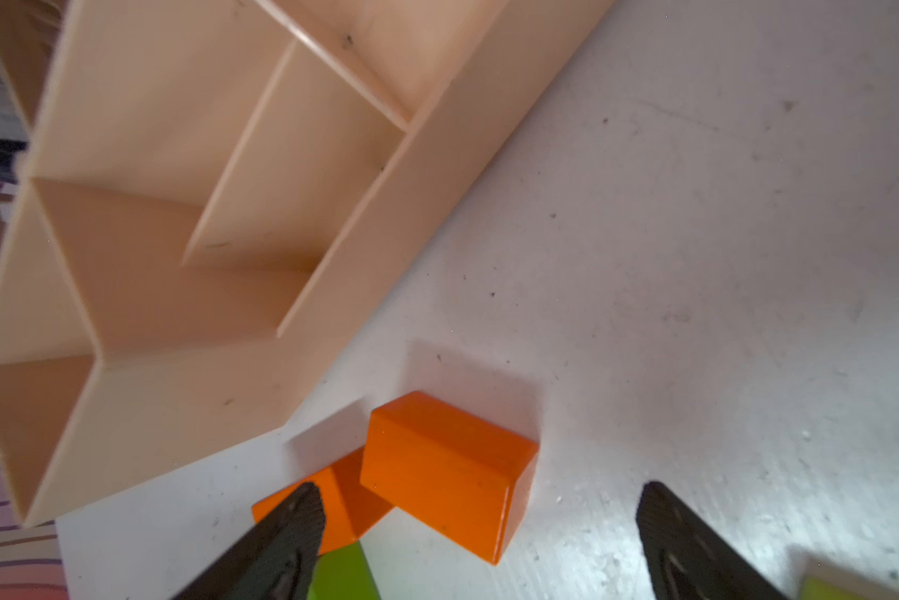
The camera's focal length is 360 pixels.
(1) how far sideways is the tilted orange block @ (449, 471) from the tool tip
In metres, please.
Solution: Left by 0.013 metres
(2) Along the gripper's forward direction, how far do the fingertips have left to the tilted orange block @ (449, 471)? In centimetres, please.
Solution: 2.3 centimetres
